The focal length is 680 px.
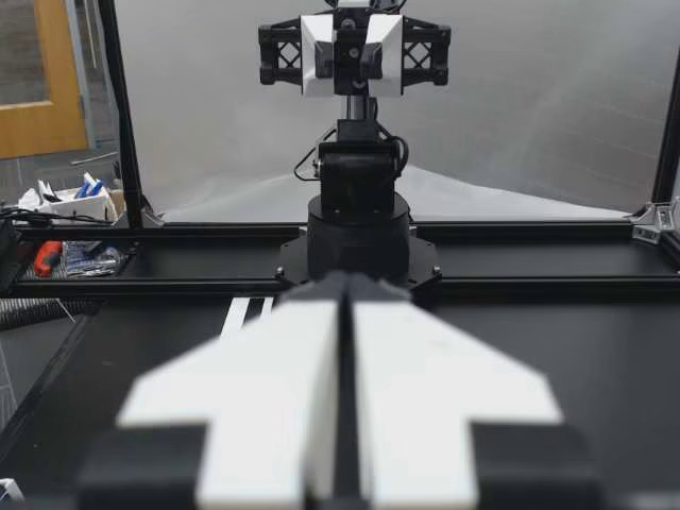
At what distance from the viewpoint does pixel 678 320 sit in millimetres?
707

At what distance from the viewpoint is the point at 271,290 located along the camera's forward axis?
76.9 cm

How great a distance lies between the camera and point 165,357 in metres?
0.663

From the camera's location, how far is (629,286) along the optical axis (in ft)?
2.493
